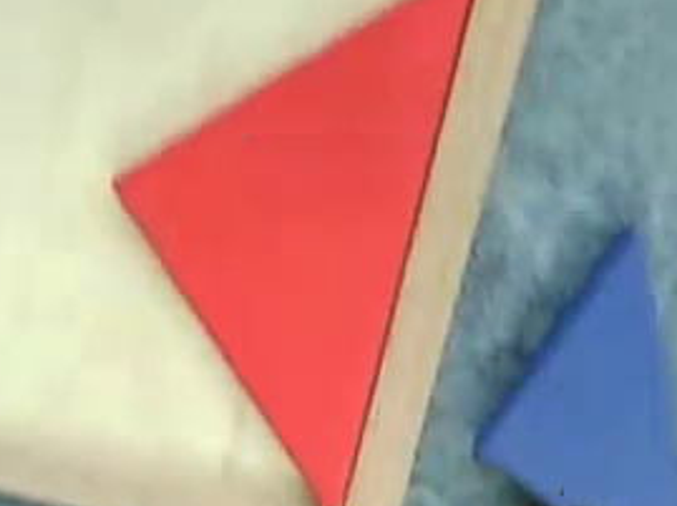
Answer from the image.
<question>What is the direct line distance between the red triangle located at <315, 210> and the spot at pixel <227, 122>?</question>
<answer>I get 0.020 meters.</answer>
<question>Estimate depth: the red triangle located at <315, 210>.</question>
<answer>It's about 0.184 meters away.</answer>
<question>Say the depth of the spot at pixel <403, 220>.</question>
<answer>0.182 meters, roughly.</answer>
